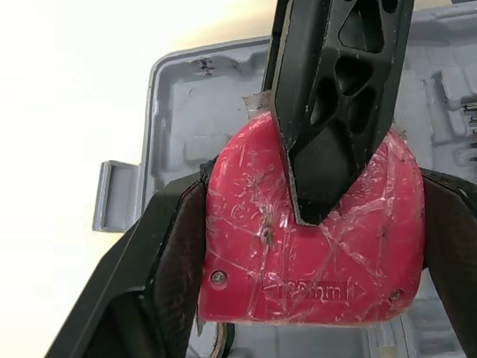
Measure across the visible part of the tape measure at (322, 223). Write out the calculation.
Real size: about 5.5 cm
Endpoints: (207, 214), (425, 232)
Size in pixels = sqrt((425 - 207)^2 + (232 - 214)^2) = 219 px
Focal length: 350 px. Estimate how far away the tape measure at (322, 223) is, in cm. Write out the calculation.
Distance = focal length * real size / size in pixels = 350 * 5.5 / 219 = 8.8 cm
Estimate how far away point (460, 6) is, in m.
0.208
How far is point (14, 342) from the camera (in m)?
0.195
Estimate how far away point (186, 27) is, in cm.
26.6
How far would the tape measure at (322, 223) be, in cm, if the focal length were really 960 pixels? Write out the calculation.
Distance = focal length * real size / size in pixels = 960 * 5.5 / 219 = 24.1 cm
